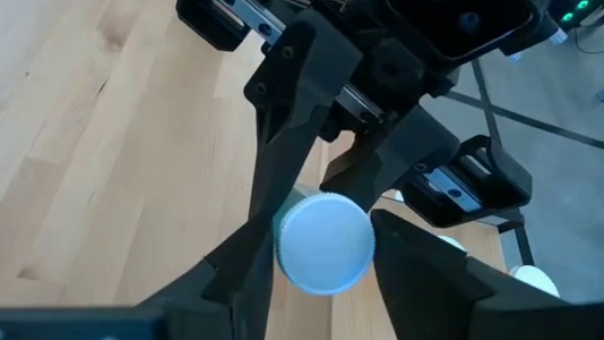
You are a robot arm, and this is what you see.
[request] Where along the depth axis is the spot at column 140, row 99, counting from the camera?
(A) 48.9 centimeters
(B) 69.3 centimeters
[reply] (A) 48.9 centimeters
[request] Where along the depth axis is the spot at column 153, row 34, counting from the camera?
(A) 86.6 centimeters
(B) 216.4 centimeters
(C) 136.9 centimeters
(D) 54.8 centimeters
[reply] (D) 54.8 centimeters
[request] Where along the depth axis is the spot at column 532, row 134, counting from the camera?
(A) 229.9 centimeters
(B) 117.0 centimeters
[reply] (A) 229.9 centimeters
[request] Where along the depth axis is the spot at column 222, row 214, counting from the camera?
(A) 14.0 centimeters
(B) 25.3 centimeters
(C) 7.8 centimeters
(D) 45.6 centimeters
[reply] (D) 45.6 centimeters
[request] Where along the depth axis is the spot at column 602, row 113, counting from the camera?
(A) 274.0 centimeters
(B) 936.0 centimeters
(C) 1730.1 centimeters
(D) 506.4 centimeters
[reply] (A) 274.0 centimeters
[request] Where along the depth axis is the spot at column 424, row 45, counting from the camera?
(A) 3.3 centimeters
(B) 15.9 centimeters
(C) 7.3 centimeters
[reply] (B) 15.9 centimeters
